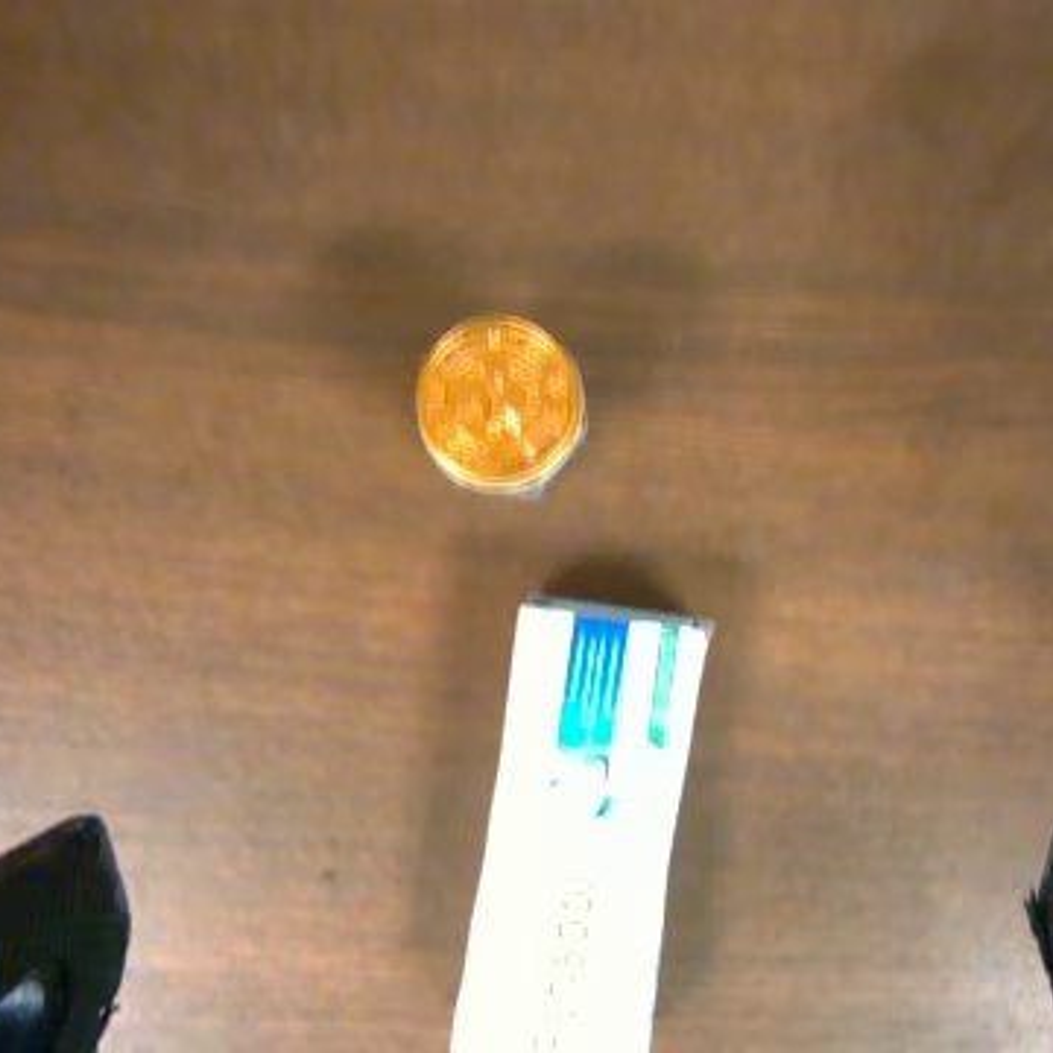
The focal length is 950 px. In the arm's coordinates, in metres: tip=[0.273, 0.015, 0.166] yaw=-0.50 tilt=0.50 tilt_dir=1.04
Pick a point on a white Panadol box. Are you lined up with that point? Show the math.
White Panadol box: pixel (604, 659)
Where the gripper would land: (577, 689)
Error right in the image ≈ 0.007 m
Error up in the image ≈ 0.007 m
Image right, in the arm's axes = (cos(yaw), sin(yaw)) = (cos(-0.50), sin(-0.50)) = (0.878, -0.479)
Image up, in the arm's axes = (-sin(yaw), cos(yaw)) = (0.479, 0.878)
Move = error right × image right + error up × image up = 0.007 × (0.878, -0.479) + 0.007 × (0.479, 0.878) = (0.009, 0.003) m
Goal = tip + move = (0.273, 0.015) + (0.009, 0.003) = (0.282, 0.018) m
Distance to move = √(0.009² + 0.003²) = 0.009 m
Lined up (within 0.02 m)? 0.009 < 0.02, so yes
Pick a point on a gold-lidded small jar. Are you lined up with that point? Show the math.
Gold-lidded small jar: pixel (501, 378)
Where the gripper would land: (577, 689)
Error right in the image ≈ -0.019 m
Error up in the image ≈ 0.074 m
Image right, in the arm's axes = (cos(yaw), sin(yaw)) = (cos(-0.50), sin(-0.50)) = (0.878, -0.479)
Image up, in the arm's axes = (-sin(yaw), cos(yaw)) = (0.479, 0.878)
Move = error right × image right + error up × image up = -0.019 × (0.878, -0.479) + 0.074 × (0.479, 0.878) = (0.019, 0.074) m
Goal = tip + move = (0.273, 0.015) + (0.019, 0.074) = (0.292, 0.089) m
Distance to move = √(0.019² + 0.074²) = 0.076 m
Lined up (within 0.02 m)? 0.076 ≥ 0.02, so no
